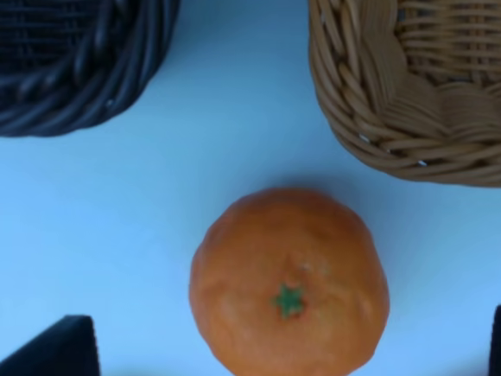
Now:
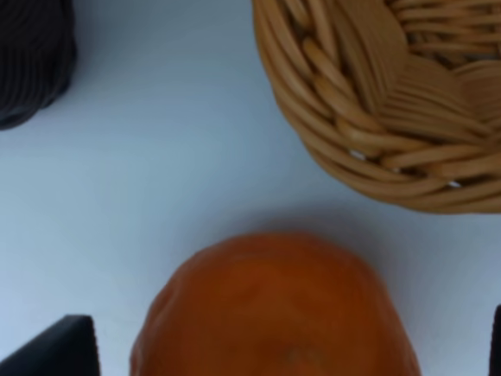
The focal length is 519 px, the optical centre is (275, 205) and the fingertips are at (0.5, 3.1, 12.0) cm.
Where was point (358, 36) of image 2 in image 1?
[374, 63]
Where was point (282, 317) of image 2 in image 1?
[300, 241]
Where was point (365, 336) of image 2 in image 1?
[354, 260]
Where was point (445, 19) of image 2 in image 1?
[436, 49]
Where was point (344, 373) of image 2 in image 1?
[336, 279]
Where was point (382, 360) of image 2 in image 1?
[363, 276]
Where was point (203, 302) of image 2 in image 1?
[246, 226]
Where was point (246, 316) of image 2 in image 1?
[276, 237]
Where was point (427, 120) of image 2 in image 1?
[411, 121]
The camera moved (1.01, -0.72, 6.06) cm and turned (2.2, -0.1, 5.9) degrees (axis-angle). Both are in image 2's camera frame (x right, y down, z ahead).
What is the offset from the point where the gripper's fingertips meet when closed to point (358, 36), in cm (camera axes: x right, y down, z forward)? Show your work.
Match in image 1: (374, 63)
Lens distortion: small
Without the rotation = (374, 63) rotated by (-2.2, 0.1, -5.9) degrees = (360, 75)
Parallax in y = 75 - 36 = 39 px
Pixels from centre = 75 - 205 = -130 px
Depth = (focal length * move down - pixels from centre * move ahead) / parallax = (519 * (-0.72) - (-130) * 6.06) / 39 = (-373.68 - (-787.8)) / 39 = 414.12 / 39 = 10.6 cm
Right of the camera = (x - centre x) * depth / focal length = (358 - 275) * 10.6 / 519 = 1.7 cm
Down from the camera = (y - centre y) * depth / focal length = (36 - 205) * 10.6 / 519 = -3.5 cm
Offset = (right, down, depth) - fingertips = (1.7, -3.5, 10.6) - (0.5, 3.1, 12.0) = (1.2, -6.6, -1.4) cm
Between the fingers? no
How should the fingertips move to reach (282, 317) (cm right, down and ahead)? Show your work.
Match in image 1: (300, 241)
Lens distortion: small
Without the rotation = (300, 241) rotated by (-2.2, 0.1, -5.9) degrees = (306, 258)
Parallax in y = 258 - 317 = -59 px
Pixels from centre = 258 - 205 = 53 px
Depth = (focal length * move down - pixels from centre * move ahead) / parallax = (519 * (-0.72) - 53 * 6.06) / (-59) = (-373.68 - 321.18) / (-59) = -694.86 / (-59) = 11.8 cm
Right of the camera = (x - centre x) * depth / focal length = (282 - 275) * 11.8 / 519 = 0.2 cm
Down from the camera = (y - centre y) * depth / focal length = (317 - 205) * 11.8 / 519 = 2.5 cm
Offset = (right, down, depth) - fingertips = (0.2, 2.5, 11.8) - (0.5, 3.1, 12.0) = (-0.3, -0.6, -0.2) cm
Between the fingers? yes
